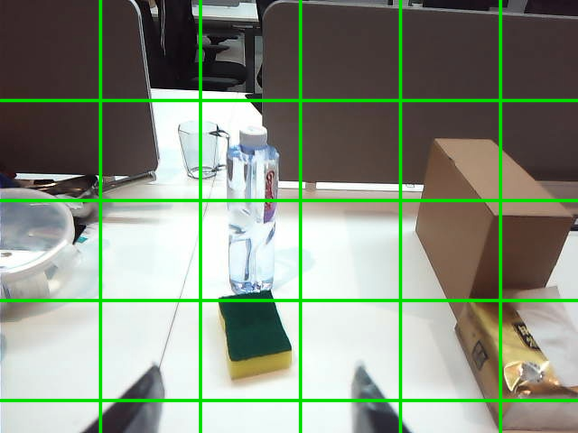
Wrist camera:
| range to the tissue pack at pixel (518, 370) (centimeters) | 41.0 |
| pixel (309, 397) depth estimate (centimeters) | 43.8 |
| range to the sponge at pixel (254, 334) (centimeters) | 47.3 |
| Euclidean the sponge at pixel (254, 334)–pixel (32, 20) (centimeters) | 59.7 |
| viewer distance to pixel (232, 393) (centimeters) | 43.9 |
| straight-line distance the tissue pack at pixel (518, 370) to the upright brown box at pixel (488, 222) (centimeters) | 15.6 |
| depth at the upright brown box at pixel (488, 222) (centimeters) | 46.0 |
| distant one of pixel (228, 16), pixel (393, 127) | pixel (228, 16) |
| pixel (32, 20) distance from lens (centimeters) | 63.9 |
